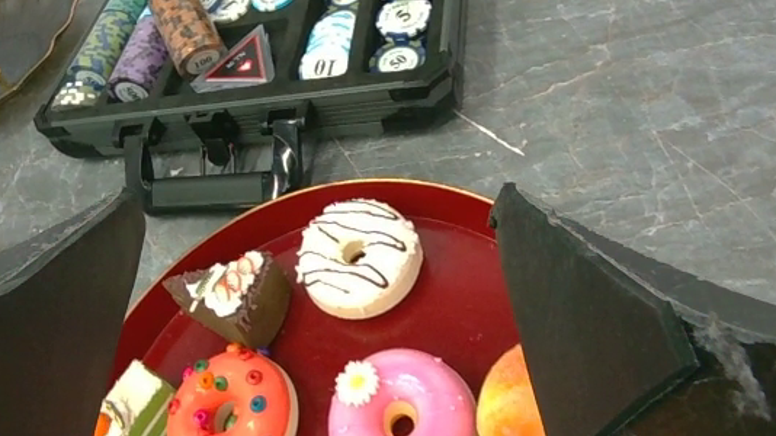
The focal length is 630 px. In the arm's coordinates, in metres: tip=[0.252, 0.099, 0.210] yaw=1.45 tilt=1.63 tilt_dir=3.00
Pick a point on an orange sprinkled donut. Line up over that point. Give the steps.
Orange sprinkled donut: pixel (234, 400)
Where the gripper would land: (453, 429)
Offset right in the image ≈ -0.108 m
Offset up in the image ≈ 0.026 m
Image right, in the arm's axes = (cos(yaw), sin(yaw)) = (cos(1.45), sin(1.45)) = (0.121, 0.993)
Image up, in the arm's axes = (-sin(yaw), cos(yaw)) = (-0.993, 0.121)
Move = offset right × image right + offset up × image up = -0.108 × (0.121, 0.993) + 0.026 × (-0.993, 0.121) = (-0.039, -0.104) m
Goal = tip + move = (0.252, 0.099) + (-0.039, -0.104) = (0.213, -0.005) m
Length of the move = √((-0.039)² + (-0.104)²) = 0.111 m
Lined up before the move (within 0.02 m)? 0.111 ≥ 0.02, so no
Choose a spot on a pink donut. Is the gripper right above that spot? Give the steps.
Pink donut: pixel (401, 417)
Where the gripper would land: (453, 429)
Offset right in the image ≈ -0.025 m
Offset up in the image ≈ 0.011 m
Image right, in the arm's axes = (cos(yaw), sin(yaw)) = (cos(1.45), sin(1.45)) = (0.121, 0.993)
Image up, in the arm's axes = (-sin(yaw), cos(yaw)) = (-0.993, 0.121)
Move = offset right × image right + offset up × image up = -0.025 × (0.121, 0.993) + 0.011 × (-0.993, 0.121) = (-0.014, -0.023) m
Goal = tip + move = (0.252, 0.099) + (-0.014, -0.023) = (0.238, 0.076) m
Length of the move = √((-0.014)² + (-0.023)²) = 0.027 m
Lined up (within 0.02 m)? 0.027 ≥ 0.02, so no
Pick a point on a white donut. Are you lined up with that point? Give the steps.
White donut: pixel (359, 255)
Where the gripper would land: (453, 429)
Offset right in the image ≈ -0.043 m
Offset up in the image ≈ 0.104 m
Image right, in the arm's axes = (cos(yaw), sin(yaw)) = (cos(1.45), sin(1.45)) = (0.121, 0.993)
Image up, in the arm's axes = (-sin(yaw), cos(yaw)) = (-0.993, 0.121)
Move = offset right × image right + offset up × image up = -0.043 × (0.121, 0.993) + 0.104 × (-0.993, 0.121) = (-0.108, -0.030) m
Goal = tip + move = (0.252, 0.099) + (-0.108, -0.030) = (0.144, 0.069) m
Length of the move = √((-0.108)² + (-0.030)²) = 0.112 m
Lined up (within 0.02 m)? 0.112 ≥ 0.02, so no
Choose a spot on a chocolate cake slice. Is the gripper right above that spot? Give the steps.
Chocolate cake slice: pixel (230, 297)
Where the gripper would land: (453, 429)
Offset right in the image ≈ -0.107 m
Offset up in the image ≈ 0.074 m
Image right, in the arm's axes = (cos(yaw), sin(yaw)) = (cos(1.45), sin(1.45)) = (0.121, 0.993)
Image up, in the arm's axes = (-sin(yaw), cos(yaw)) = (-0.993, 0.121)
Move = offset right × image right + offset up × image up = -0.107 × (0.121, 0.993) + 0.074 × (-0.993, 0.121) = (-0.086, -0.097) m
Goal = tip + move = (0.252, 0.099) + (-0.086, -0.097) = (0.166, 0.002) m
Length of the move = √((-0.086)² + (-0.097)²) = 0.130 m
Lined up (within 0.02 m)? 0.130 ≥ 0.02, so no
